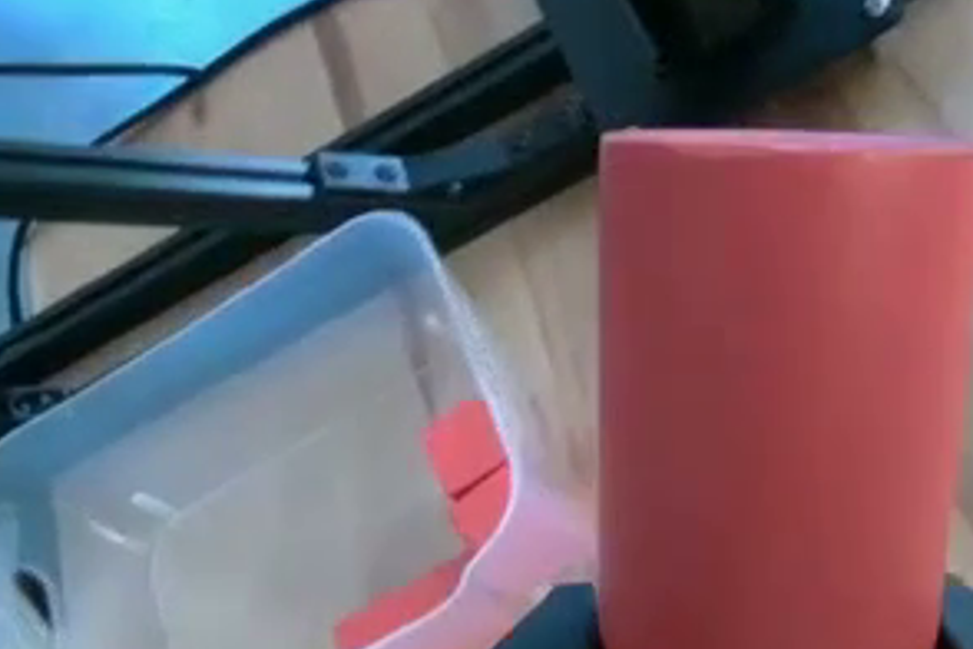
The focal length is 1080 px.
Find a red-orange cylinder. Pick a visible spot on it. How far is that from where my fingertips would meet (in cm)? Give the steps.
Where the fingertips would meet: at (745, 624), depth ≈ 10.9 cm
Red-orange cylinder: at (792, 243), depth ≈ 7.1 cm
Forward = object depth - fingertip depth = 7.1 - 10.9 = -3.8 cm
Right of the fingertips ≈ -0.1 cm
Down from the fingertips ≈ -3.2 cm
Distance = √(forward² + right² + down²) = √((-3.8)² + (-0.1)² + (-3.2)²) = 5.0 cm
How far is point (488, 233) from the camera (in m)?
0.461
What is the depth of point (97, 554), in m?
0.462
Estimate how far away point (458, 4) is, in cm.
52.0
